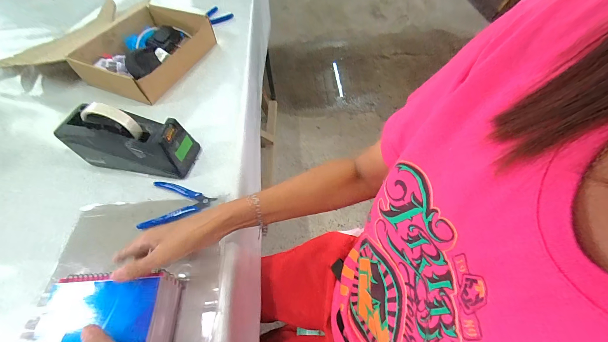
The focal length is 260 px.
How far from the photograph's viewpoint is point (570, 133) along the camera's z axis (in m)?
0.142

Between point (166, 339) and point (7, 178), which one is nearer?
point (166, 339)

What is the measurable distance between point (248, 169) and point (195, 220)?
226 mm

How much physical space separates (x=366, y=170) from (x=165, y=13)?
680mm

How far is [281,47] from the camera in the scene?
177.3 centimetres

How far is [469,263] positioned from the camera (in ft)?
0.609

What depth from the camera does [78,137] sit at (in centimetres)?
41.9

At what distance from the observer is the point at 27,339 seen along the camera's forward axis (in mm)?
328

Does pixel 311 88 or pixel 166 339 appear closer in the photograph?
pixel 166 339

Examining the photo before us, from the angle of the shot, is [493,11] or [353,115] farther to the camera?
[493,11]

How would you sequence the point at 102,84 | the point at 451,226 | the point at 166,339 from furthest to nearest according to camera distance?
the point at 102,84, the point at 166,339, the point at 451,226

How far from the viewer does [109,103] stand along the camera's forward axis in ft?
1.908

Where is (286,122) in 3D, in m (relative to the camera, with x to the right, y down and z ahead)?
(-0.106, -0.297, 1.585)

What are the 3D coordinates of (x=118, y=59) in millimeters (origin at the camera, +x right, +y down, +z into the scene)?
(-392, -236, 545)

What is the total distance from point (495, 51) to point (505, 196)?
0.358ft

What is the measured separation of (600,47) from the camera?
14.4cm

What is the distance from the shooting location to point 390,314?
0.246 m

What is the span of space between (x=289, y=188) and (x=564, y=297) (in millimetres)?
279

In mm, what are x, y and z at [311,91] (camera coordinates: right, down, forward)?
(51, -556, 1813)

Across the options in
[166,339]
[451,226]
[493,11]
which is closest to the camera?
[451,226]

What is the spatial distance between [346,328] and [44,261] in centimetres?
45.9

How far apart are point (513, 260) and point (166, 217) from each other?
43.0cm

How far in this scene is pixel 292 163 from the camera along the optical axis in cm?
145.2
